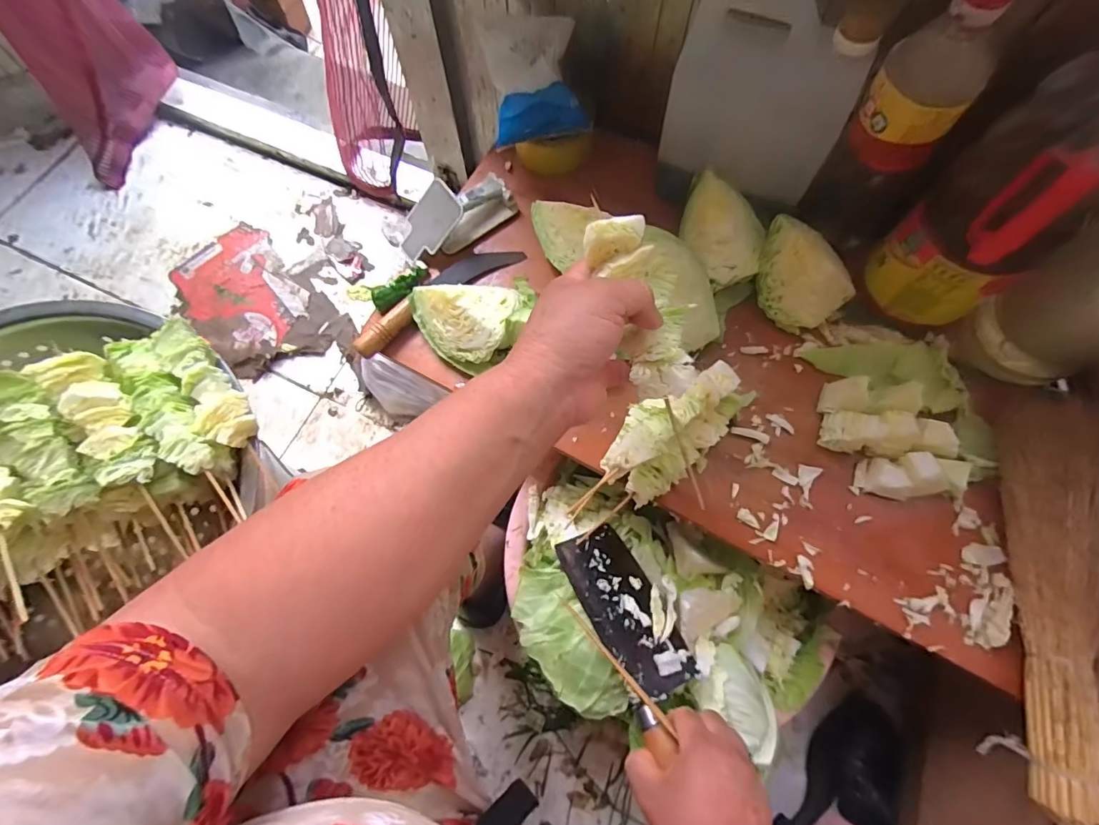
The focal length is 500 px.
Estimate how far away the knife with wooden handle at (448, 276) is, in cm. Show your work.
Endpoints: (353, 351), (511, 251)
True span ≈ 22.0 cm
Span in pixels = sqrt((511 - 353)^2 + (351 - 251)^2) = 187 px
Depth = focal length * true span / span in pixels = 500 * 22.0 / 187 = 58.8 cm
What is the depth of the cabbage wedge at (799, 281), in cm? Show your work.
Endpoints: (772, 220), (845, 303)
True span ≈ 11.7 cm
Span in pixels = sqrt((845 - 772)^2 + (303 - 220)^2) = 111 px
Depth = focal length * true span / span in pixels = 500 * 11.7 / 111 = 52.7 cm
